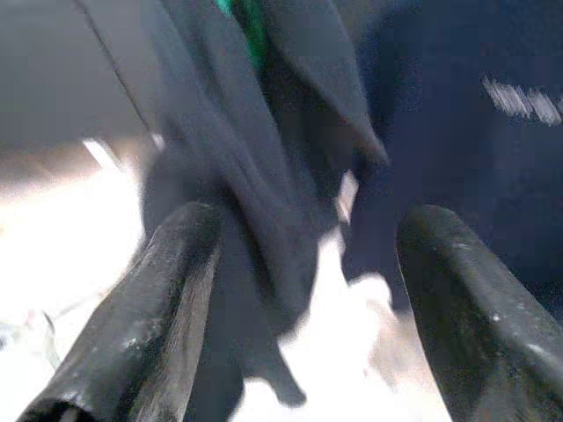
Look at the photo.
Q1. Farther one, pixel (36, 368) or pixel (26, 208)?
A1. pixel (26, 208)

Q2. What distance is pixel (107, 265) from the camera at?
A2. 88.1cm

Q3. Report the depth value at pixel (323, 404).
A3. 69.1cm

